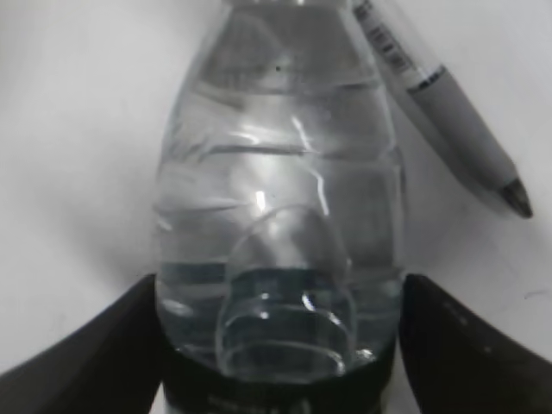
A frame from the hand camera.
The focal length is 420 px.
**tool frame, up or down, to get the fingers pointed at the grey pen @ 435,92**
up

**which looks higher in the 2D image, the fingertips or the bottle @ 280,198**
the bottle @ 280,198

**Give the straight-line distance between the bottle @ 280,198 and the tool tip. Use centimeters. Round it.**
3

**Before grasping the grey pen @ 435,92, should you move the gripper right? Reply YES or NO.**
YES

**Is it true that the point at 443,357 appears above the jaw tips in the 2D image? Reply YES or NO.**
NO

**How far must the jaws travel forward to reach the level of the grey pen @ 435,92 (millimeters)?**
19

